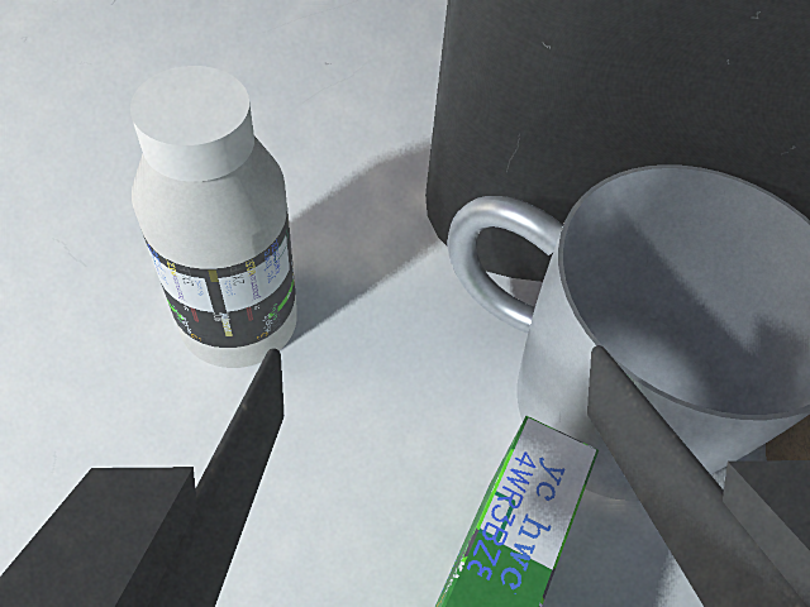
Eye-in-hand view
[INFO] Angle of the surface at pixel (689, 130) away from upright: 0 degrees
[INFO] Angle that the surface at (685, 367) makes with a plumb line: 90 degrees
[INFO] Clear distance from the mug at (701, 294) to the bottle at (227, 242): 53 mm
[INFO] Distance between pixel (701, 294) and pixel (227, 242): 166 mm
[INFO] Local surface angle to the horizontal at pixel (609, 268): 86 degrees
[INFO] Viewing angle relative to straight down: 33 degrees
